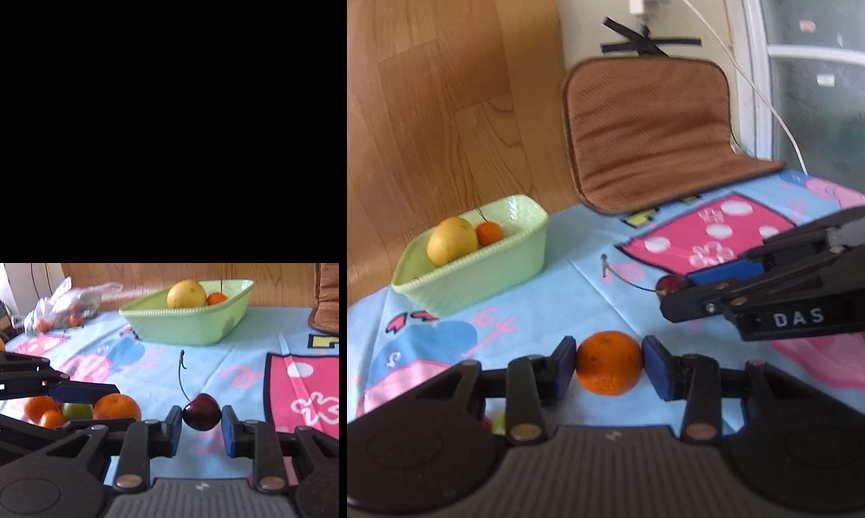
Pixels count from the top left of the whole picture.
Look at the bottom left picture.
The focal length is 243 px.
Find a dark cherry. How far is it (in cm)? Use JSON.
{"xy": [202, 412], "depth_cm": 13.9}
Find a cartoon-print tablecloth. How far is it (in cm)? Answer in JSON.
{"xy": [174, 366], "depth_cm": 27.8}
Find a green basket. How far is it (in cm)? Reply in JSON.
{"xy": [187, 327], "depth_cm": 29.6}
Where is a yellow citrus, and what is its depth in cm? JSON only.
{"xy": [186, 294], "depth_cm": 37.7}
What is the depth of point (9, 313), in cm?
68.9
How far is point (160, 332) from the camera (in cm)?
32.5
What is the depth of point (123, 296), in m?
0.592
